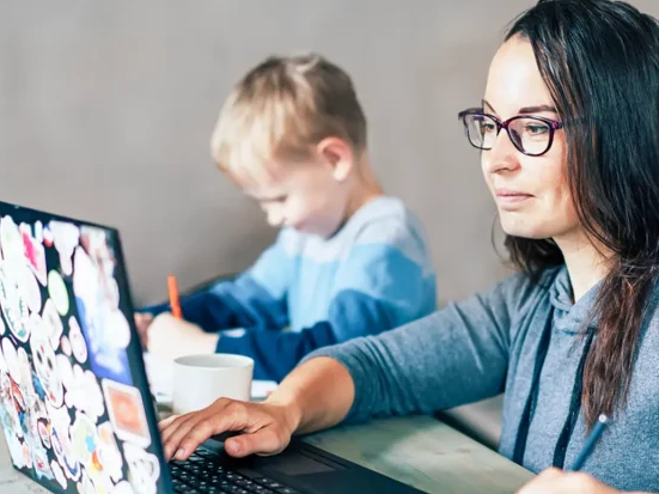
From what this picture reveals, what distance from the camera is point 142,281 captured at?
7.29ft

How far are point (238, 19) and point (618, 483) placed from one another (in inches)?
54.4

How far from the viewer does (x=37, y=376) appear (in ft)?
2.82

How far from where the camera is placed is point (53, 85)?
2.13 meters

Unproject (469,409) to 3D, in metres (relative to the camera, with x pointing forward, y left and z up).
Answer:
(1.48, -0.18, -0.21)

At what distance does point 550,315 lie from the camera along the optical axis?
120 cm

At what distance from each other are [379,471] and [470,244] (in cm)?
133

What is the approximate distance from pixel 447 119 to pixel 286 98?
56cm

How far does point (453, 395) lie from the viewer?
1.26m

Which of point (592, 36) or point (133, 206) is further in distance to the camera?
point (133, 206)

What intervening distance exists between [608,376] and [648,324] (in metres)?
0.06

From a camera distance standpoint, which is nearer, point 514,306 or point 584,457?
point 584,457

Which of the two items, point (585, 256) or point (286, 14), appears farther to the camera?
point (286, 14)

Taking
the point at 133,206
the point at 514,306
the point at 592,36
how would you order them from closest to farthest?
the point at 592,36 → the point at 514,306 → the point at 133,206

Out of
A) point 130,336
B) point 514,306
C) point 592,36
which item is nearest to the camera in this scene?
point 130,336

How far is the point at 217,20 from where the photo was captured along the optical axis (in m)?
2.18

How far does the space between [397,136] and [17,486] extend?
140cm

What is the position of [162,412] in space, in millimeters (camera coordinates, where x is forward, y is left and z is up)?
(1247, 179, -177)

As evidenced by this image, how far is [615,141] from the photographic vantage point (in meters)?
1.03

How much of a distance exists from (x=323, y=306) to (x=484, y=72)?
2.34 ft

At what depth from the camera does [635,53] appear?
3.40 feet

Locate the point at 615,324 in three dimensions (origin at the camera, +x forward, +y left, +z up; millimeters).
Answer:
(1025, -251, -68)

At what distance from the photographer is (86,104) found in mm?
2149
